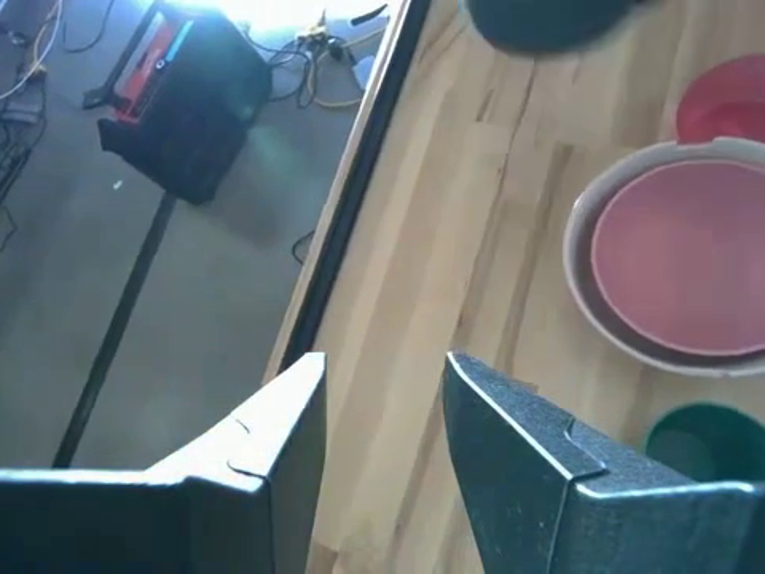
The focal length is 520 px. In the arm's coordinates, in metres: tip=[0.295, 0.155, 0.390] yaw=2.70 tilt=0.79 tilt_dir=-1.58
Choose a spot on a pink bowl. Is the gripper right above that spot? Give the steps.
Pink bowl: at (717, 254)
Where the gripper would land: (525, 458)
Error right in the picture ~ 0.161 m
Error up in the picture ~ 0.141 m
Picture right, in the arm's axes = (cos(yaw), sin(yaw)) = (cos(2.70), sin(2.70)) = (-0.904, 0.427)
Picture up, in the arm's axes = (-sin(yaw), cos(yaw)) = (-0.427, -0.904)
Move = error right * picture right + error up * picture up = 0.161 * (-0.904, 0.427) + 0.141 * (-0.427, -0.904) = (-0.206, -0.059) m
Goal = tip + move = (0.295, 0.155) + (-0.206, -0.059) = (0.089, 0.096) m
Length of the move = sqrt((-0.206)**2 + (-0.059)**2) = 0.214 m
Lined up (within 0.02 m)? 0.214 >= 0.02, so no
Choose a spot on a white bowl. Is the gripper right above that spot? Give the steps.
White bowl: at (729, 149)
Where the gripper would land: (525, 458)
Error right in the picture ~ 0.176 m
Error up in the picture ~ 0.212 m
Picture right, in the arm's axes = (cos(yaw), sin(yaw)) = (cos(2.70), sin(2.70)) = (-0.904, 0.427)
Picture up, in the arm's axes = (-sin(yaw), cos(yaw)) = (-0.427, -0.904)
Move = error right * picture right + error up * picture up = 0.176 * (-0.904, 0.427) + 0.212 * (-0.427, -0.904) = (-0.250, -0.116) m
Goal = tip + move = (0.295, 0.155) + (-0.250, -0.116) = (0.045, 0.039) m
Length of the move = sqrt((-0.250)**2 + (-0.116)**2) = 0.276 m
Lined up (within 0.02 m)? 0.276 >= 0.02, so no
